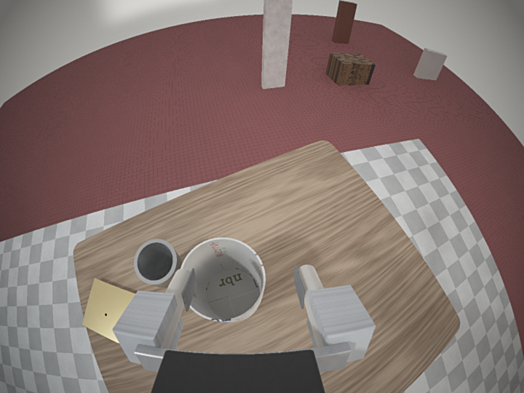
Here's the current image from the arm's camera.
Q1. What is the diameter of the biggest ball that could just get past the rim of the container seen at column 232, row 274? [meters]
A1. 0.071

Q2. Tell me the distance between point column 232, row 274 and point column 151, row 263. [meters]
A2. 0.103

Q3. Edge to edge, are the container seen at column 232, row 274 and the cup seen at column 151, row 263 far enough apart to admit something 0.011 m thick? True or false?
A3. true

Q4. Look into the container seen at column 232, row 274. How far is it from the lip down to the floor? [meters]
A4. 0.100

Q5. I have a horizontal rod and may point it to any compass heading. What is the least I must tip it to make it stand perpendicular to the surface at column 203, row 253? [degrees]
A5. 0

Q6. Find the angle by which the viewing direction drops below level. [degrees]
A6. 58

